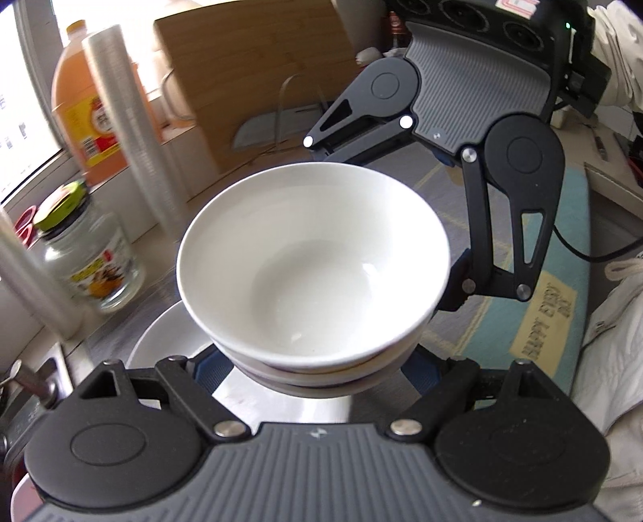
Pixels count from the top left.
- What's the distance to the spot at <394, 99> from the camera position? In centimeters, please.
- 13.9 cm, roughly.
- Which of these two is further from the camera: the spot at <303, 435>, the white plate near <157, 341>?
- It's the white plate near <157, 341>.
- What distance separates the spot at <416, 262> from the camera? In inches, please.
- Roughly 4.9 in from the viewpoint.
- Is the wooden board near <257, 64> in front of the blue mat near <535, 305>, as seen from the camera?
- No
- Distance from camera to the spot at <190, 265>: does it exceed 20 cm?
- No
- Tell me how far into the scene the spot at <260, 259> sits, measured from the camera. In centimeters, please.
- Close to 14.9 cm.
